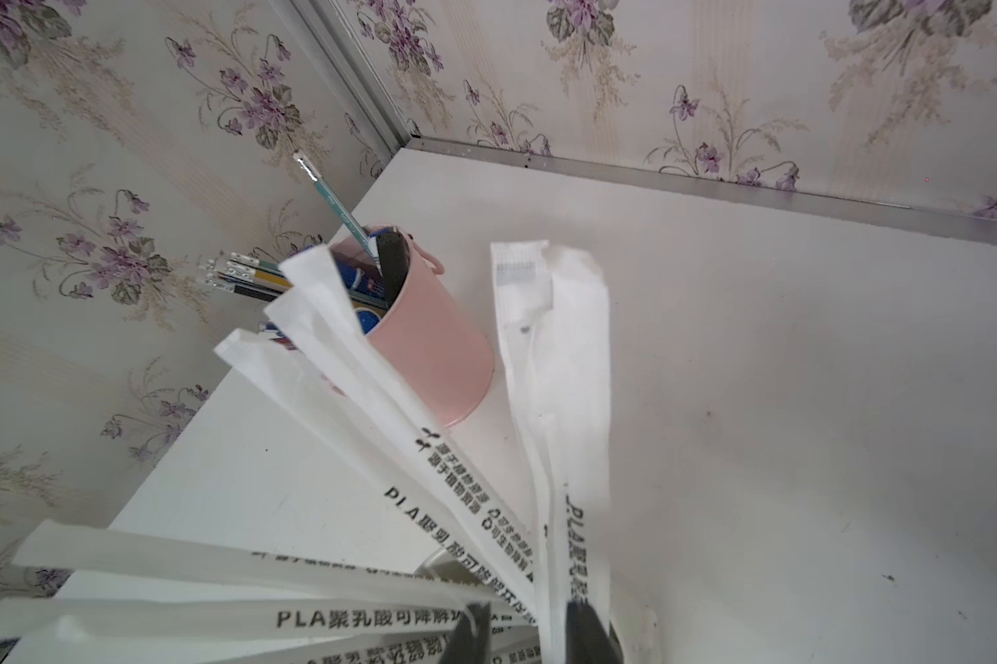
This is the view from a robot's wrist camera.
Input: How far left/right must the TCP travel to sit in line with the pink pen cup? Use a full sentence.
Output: The side-to-side move that centers the gripper on the pink pen cup is 5.8cm to the left.
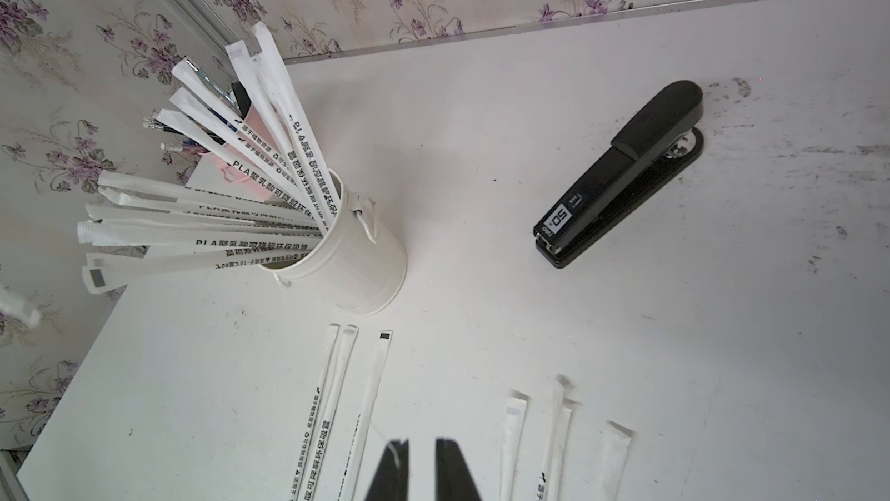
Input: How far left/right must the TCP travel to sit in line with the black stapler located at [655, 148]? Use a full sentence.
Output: The side-to-side move that centers the gripper on the black stapler located at [655, 148] is 17.1cm to the right.
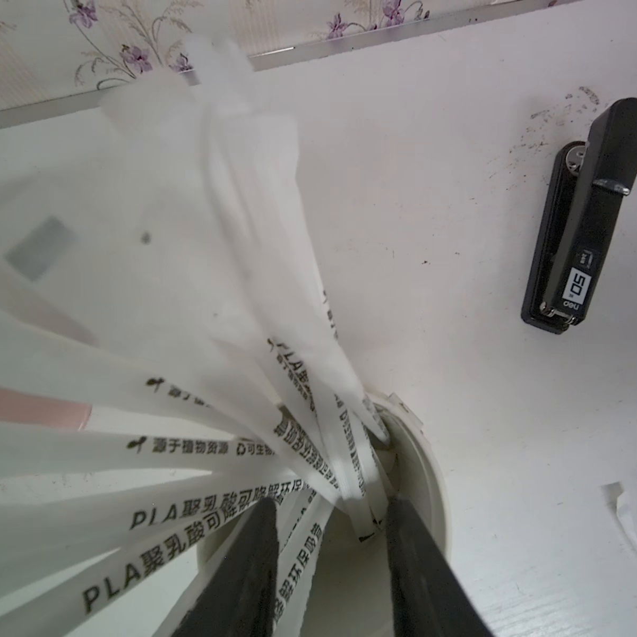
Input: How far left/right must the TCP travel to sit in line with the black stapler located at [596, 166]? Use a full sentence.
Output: The side-to-side move that centers the gripper on the black stapler is 17.0cm to the right.
